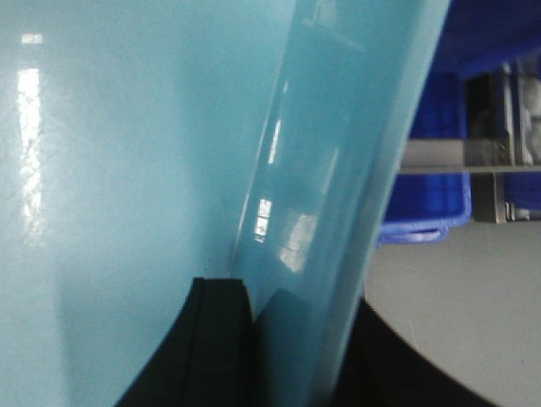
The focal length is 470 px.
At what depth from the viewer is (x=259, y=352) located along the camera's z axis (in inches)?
3.88

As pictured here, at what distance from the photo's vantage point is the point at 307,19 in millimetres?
138

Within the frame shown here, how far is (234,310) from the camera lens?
0.095 m

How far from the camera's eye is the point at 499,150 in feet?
1.158

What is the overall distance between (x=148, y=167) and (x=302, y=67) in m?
0.062

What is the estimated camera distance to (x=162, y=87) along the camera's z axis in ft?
0.514

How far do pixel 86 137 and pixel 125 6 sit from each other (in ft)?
0.151

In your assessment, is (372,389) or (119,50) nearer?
(372,389)

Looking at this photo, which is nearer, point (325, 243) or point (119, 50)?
point (325, 243)

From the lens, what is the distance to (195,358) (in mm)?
80

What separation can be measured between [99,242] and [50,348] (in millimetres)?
42

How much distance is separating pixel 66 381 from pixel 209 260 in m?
0.066

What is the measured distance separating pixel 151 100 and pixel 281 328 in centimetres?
9.7

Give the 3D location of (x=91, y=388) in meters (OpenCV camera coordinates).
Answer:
(-0.064, 0.066, 0.171)

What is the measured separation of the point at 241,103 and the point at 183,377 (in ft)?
0.356

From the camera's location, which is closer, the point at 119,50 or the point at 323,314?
the point at 323,314

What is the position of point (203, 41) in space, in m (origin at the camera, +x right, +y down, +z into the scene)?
(-0.023, -0.056, 0.159)

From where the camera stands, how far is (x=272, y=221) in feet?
0.420

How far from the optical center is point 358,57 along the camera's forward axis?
0.303 feet

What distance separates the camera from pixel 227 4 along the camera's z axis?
0.159 metres

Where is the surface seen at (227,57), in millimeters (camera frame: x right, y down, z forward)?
(-15, -50, 160)
